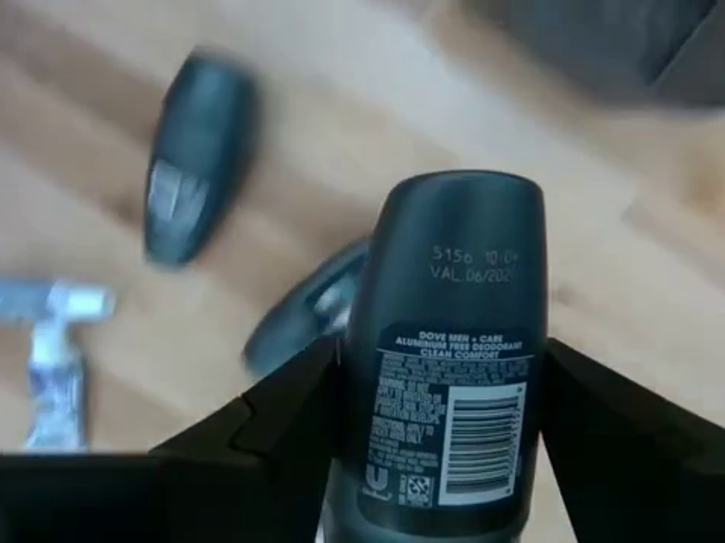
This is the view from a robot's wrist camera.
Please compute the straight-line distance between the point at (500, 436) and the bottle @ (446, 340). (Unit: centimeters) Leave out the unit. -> 1.8
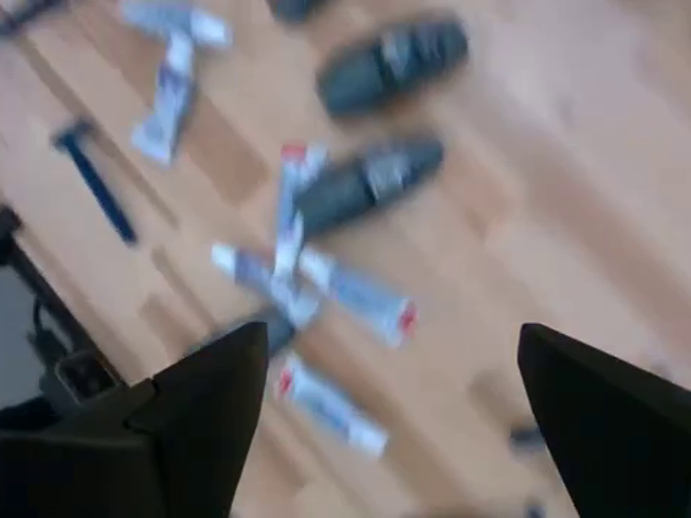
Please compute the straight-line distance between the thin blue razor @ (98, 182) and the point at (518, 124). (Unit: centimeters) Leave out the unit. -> 34.6
